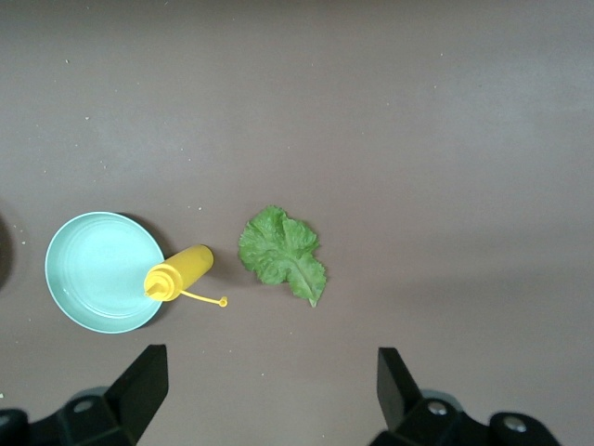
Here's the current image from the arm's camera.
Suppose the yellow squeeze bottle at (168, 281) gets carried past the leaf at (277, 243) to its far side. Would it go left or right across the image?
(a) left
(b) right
b
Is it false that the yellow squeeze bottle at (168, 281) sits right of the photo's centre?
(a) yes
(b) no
a
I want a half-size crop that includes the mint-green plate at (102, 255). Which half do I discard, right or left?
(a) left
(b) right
b
